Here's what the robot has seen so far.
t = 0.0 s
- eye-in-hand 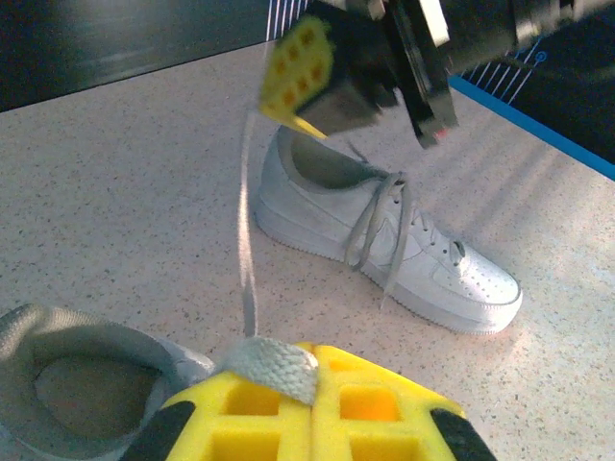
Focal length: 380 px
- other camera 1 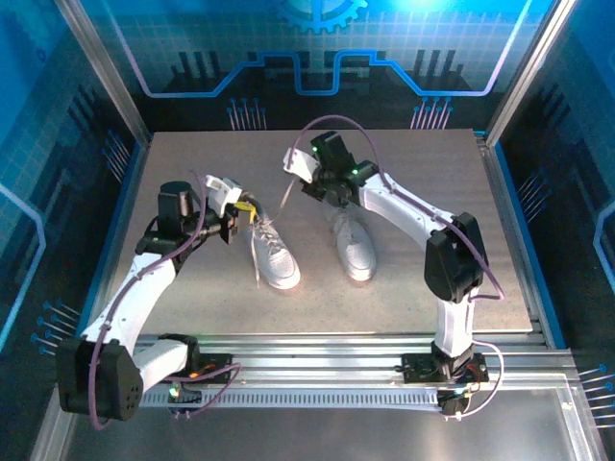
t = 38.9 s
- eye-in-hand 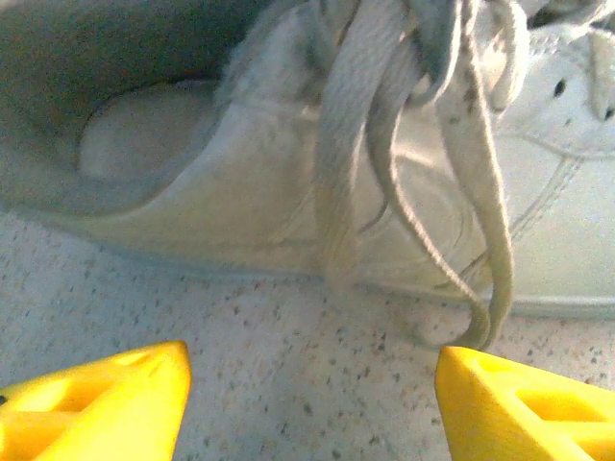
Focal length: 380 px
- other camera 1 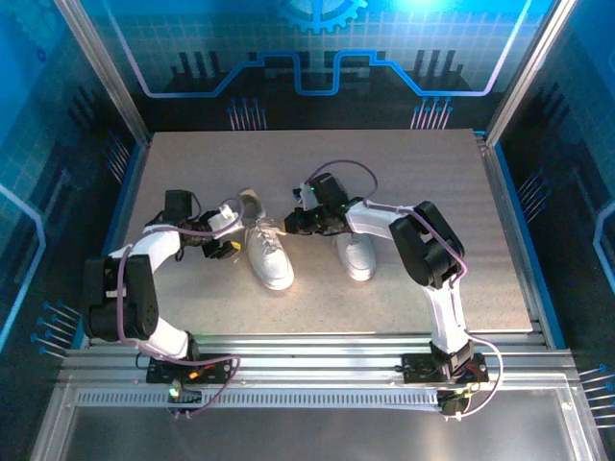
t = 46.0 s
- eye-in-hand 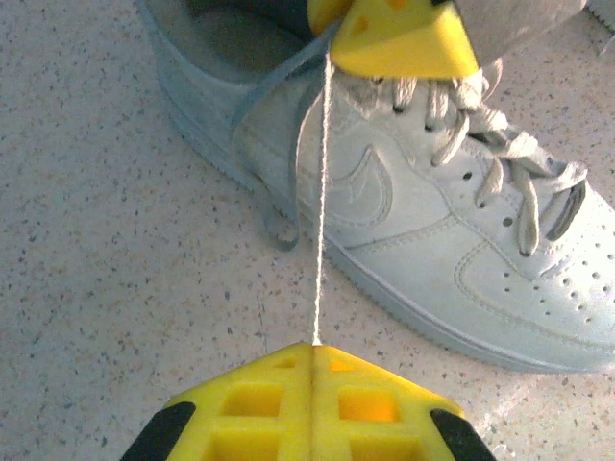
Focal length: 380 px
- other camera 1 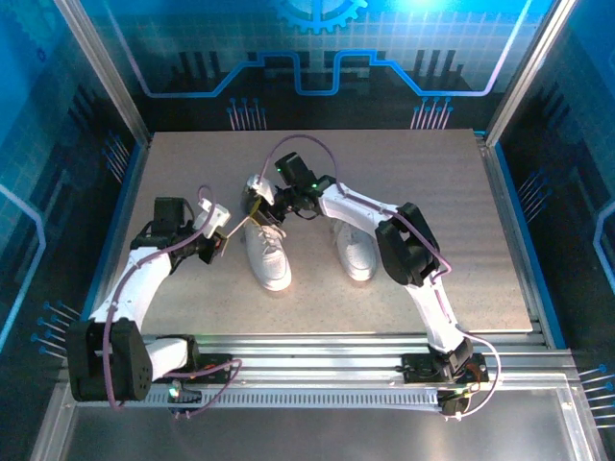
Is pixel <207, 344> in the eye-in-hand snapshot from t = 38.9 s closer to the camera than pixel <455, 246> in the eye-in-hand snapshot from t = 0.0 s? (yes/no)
yes
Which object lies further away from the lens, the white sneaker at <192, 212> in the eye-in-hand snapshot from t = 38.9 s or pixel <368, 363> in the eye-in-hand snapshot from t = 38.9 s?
pixel <368, 363> in the eye-in-hand snapshot from t = 38.9 s
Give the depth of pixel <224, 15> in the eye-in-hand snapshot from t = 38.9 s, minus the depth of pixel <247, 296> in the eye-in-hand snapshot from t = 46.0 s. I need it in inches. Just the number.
-4.2
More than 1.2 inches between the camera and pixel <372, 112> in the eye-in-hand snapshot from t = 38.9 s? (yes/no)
yes
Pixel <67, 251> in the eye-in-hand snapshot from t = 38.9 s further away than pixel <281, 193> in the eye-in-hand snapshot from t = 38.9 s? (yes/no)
yes
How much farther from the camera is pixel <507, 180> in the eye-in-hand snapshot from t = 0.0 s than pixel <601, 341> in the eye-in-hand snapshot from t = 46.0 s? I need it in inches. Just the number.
15.6
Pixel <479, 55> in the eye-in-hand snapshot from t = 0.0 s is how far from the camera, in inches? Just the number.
6.7
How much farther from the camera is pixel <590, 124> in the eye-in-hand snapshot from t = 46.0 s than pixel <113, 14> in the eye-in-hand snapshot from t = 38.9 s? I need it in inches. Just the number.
5.6
